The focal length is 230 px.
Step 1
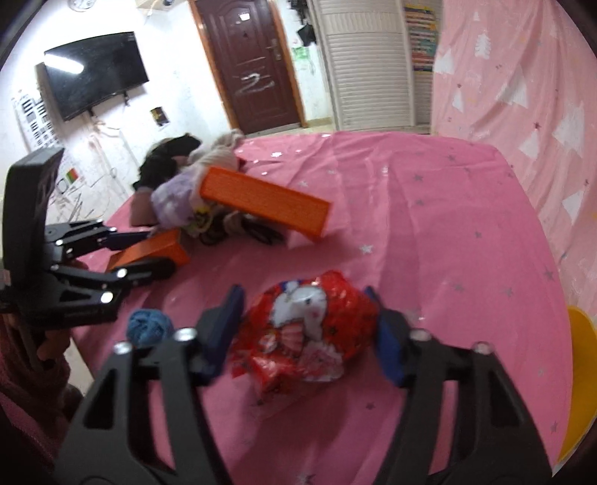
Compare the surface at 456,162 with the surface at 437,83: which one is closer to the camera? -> surface at 456,162
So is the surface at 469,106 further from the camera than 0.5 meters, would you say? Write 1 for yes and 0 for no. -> 1
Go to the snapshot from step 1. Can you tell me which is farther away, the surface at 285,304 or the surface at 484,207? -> surface at 484,207
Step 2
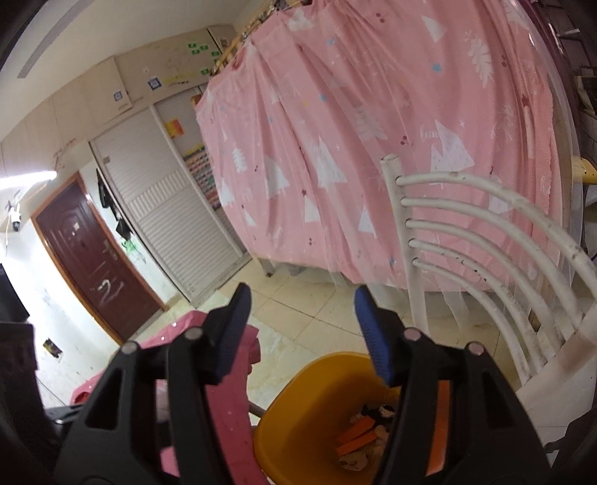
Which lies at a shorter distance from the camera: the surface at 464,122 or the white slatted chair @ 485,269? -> white slatted chair @ 485,269
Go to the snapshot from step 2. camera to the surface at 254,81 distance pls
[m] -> 0.951
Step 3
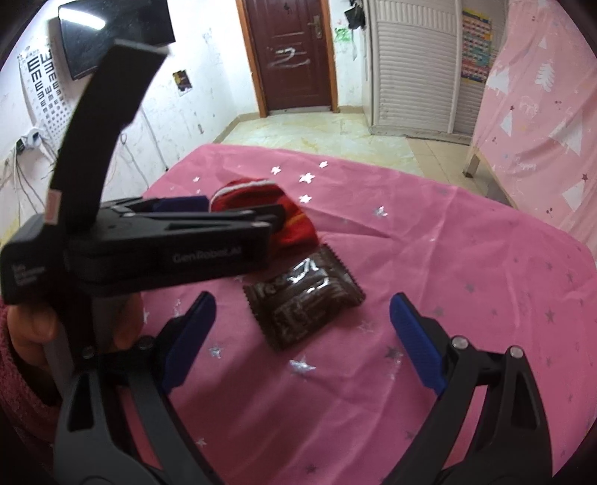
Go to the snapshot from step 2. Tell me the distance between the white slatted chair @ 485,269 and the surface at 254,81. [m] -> 1.199
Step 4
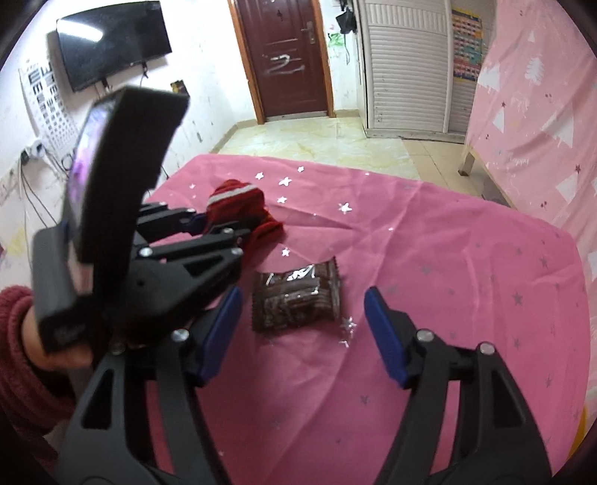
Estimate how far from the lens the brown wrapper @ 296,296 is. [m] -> 0.141
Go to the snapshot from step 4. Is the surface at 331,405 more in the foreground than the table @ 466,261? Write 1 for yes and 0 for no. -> 1
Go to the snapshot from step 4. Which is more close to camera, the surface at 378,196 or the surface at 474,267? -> surface at 474,267
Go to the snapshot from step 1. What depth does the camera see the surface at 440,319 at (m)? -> 0.105
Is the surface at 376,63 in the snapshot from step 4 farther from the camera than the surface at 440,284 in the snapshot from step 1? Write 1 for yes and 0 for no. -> 1
